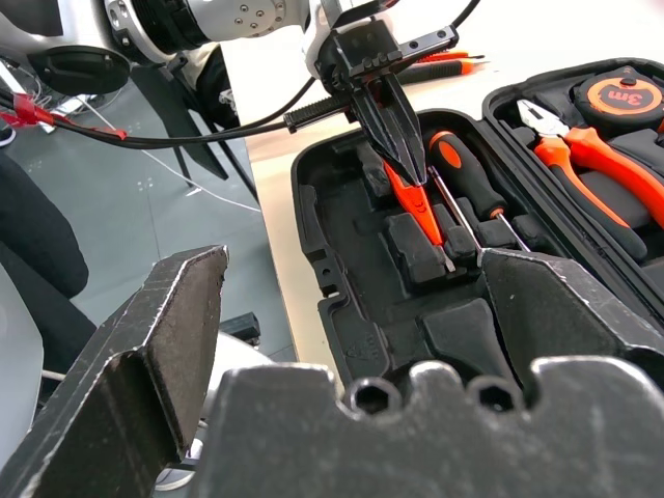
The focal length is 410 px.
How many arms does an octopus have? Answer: Eight
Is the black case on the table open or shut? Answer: The case is open.
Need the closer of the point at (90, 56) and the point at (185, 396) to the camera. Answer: The point at (185, 396).
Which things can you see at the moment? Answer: I can see a black tool case, screwdrivers, pliers, a tape measure, another robot arm, cables and a table.
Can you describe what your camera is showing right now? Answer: A robot arm's gripper is reaching into a black case of orange and black hand tools on a light-coloured table, with my own gripper's dark jaws in the foreground.
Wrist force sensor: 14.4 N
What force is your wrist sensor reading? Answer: 14.4 N
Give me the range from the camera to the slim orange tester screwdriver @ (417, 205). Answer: 26.1 cm.
